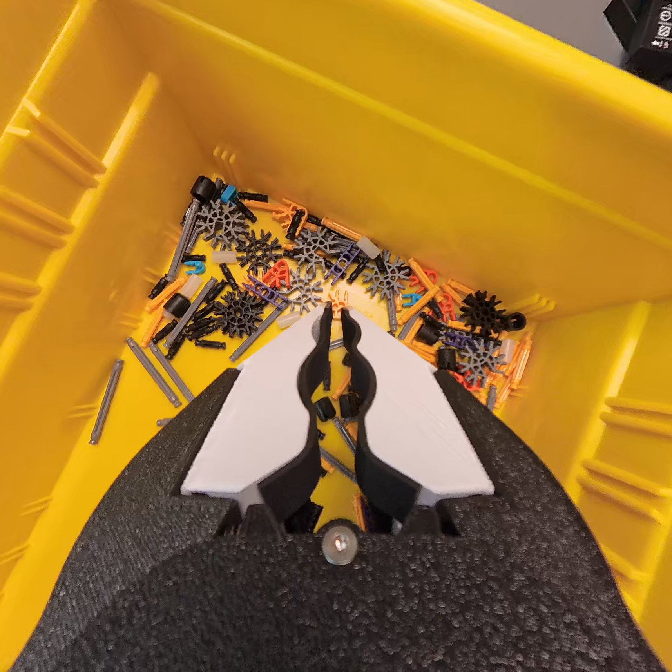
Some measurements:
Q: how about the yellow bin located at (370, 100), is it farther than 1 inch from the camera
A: yes
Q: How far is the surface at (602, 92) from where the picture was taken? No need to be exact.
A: 6 centimetres, roughly.
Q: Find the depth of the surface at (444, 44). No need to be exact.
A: 7 centimetres or so.
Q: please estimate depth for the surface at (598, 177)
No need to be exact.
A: About 8 centimetres.
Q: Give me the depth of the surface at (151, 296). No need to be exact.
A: Estimated at 16 centimetres.
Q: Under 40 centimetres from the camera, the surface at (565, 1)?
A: yes
